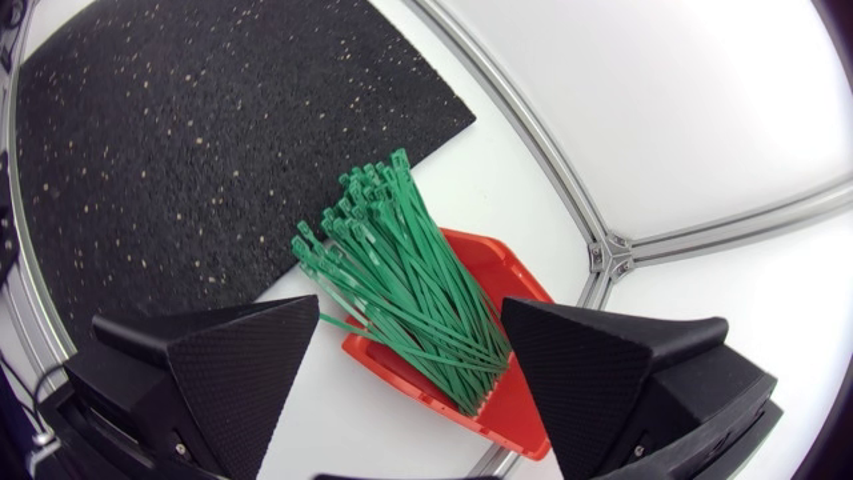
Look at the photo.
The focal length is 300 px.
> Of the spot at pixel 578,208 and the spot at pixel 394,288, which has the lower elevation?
The spot at pixel 578,208
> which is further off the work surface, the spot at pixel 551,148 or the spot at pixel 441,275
The spot at pixel 441,275
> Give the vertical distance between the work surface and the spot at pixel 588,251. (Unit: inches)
Around 0.0 inches
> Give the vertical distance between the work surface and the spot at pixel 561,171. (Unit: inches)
Around 1.1 inches
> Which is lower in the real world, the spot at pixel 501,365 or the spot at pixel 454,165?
The spot at pixel 454,165
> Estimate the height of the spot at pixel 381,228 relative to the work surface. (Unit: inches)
Around 3.5 inches
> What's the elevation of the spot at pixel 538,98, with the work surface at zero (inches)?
Around 2.0 inches
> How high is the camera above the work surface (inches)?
Around 12.1 inches
